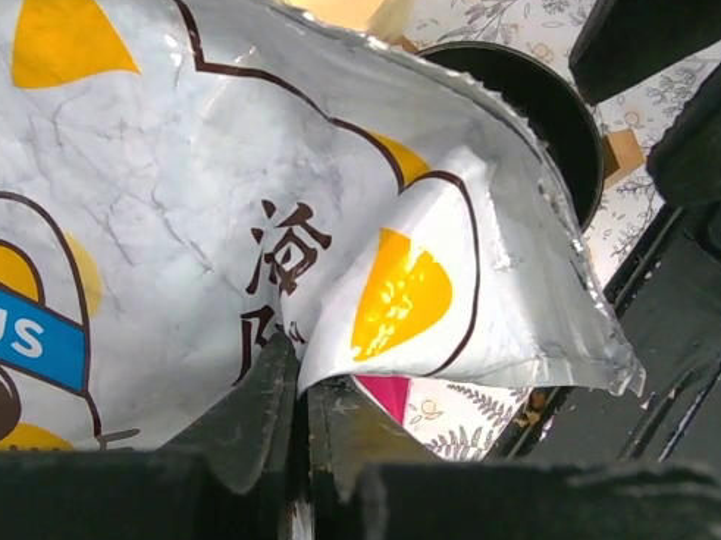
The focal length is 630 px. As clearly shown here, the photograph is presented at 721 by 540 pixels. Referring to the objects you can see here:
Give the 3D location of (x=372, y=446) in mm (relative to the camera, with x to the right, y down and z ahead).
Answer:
(1, 23, 83)

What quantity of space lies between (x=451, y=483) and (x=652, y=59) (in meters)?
0.128

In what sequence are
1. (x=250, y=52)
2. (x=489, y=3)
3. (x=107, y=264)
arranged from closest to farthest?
(x=250, y=52), (x=107, y=264), (x=489, y=3)

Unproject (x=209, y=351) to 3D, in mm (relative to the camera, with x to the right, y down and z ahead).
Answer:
(-34, 18, 140)

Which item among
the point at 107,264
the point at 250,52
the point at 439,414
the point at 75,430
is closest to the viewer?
the point at 250,52

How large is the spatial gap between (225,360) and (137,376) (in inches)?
0.90

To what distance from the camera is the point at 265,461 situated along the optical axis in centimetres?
7.5

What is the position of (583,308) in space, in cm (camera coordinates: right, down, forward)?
(4.2, 0.7, 12.2)

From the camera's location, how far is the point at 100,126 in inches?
4.60

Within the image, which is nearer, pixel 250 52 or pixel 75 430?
pixel 250 52

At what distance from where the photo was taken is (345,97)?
0.366ft

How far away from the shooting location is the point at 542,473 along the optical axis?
0.113ft

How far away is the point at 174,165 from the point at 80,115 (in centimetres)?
2.0

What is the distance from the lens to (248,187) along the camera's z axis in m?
0.122

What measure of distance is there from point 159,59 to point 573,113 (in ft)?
0.904

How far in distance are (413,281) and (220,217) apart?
0.137 feet

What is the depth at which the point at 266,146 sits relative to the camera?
11.9 cm

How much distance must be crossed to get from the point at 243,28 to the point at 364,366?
6.2 centimetres

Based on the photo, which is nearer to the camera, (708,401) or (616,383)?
(616,383)

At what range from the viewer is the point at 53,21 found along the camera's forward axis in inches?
4.24

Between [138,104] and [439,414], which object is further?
[439,414]

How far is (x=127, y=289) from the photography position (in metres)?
0.134

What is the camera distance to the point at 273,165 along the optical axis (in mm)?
120
